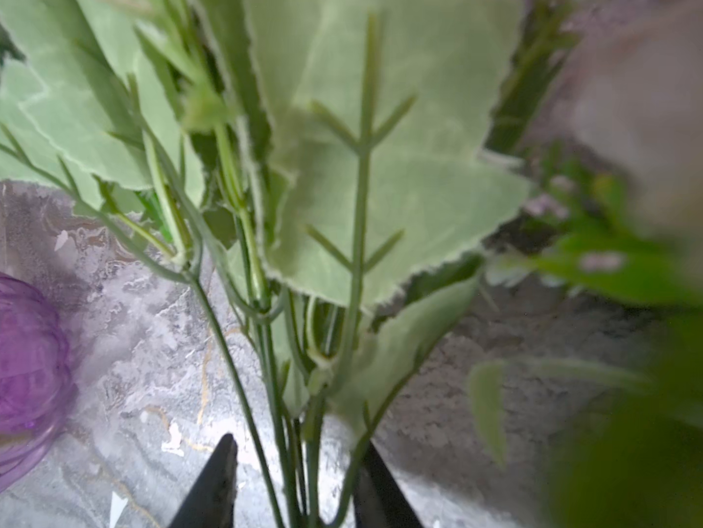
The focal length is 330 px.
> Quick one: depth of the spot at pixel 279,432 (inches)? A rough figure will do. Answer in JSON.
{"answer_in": 3}
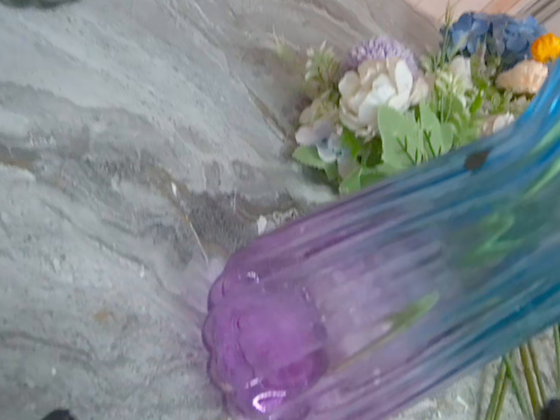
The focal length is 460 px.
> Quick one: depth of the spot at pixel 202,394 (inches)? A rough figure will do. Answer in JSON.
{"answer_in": 9}
